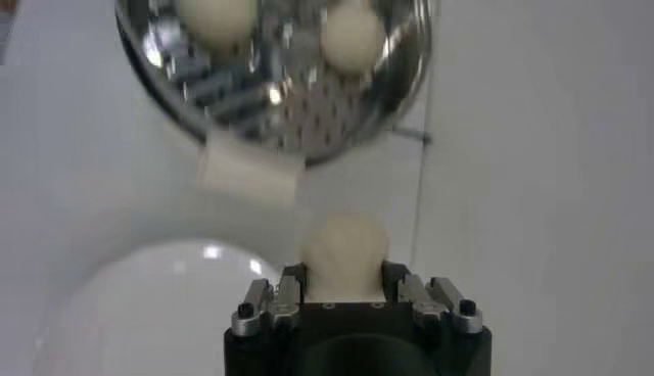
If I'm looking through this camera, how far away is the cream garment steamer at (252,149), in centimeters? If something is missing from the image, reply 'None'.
None
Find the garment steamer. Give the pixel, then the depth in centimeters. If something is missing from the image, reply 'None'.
None
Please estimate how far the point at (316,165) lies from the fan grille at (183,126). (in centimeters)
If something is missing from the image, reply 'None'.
None
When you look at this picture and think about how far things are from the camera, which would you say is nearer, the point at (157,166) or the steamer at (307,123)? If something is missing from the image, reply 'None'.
the steamer at (307,123)
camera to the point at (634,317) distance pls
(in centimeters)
61.3 cm
